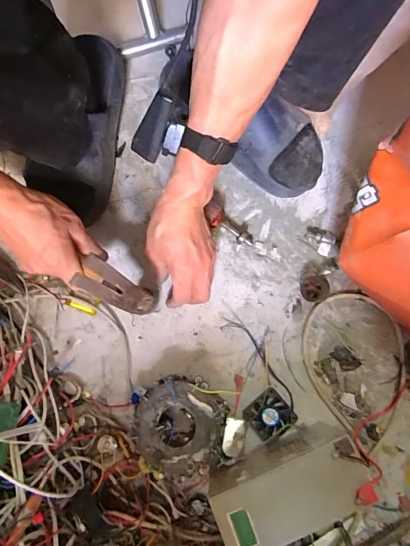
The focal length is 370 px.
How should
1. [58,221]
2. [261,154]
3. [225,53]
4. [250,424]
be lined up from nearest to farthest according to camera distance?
[225,53], [58,221], [250,424], [261,154]

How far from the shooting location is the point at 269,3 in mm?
267

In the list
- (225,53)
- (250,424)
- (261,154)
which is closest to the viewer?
(225,53)

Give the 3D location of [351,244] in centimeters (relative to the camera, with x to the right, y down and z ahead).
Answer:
(17.3, -3.3, 43.5)

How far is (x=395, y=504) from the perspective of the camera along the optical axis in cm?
43.2

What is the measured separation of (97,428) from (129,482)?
72 millimetres

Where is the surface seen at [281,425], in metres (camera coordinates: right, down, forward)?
(0.090, 0.181, 0.438)

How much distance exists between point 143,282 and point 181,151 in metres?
0.200

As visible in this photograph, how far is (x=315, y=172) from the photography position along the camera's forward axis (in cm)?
49.7

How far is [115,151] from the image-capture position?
1.790 feet

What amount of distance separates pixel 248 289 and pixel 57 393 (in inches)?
10.77

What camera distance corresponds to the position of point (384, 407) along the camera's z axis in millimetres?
458

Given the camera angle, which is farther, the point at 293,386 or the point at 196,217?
the point at 293,386

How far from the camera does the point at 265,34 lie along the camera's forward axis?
0.922 ft

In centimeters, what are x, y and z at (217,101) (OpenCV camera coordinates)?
(1.1, -15.2, 32.5)

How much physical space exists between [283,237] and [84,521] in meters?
0.420

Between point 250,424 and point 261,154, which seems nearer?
point 250,424

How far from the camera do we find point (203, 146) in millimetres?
351

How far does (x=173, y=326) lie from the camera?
485 millimetres

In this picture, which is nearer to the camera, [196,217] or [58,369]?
[196,217]

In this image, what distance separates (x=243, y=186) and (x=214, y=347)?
233 millimetres

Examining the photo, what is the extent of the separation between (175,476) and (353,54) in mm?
482

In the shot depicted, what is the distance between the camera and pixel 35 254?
38.5 centimetres
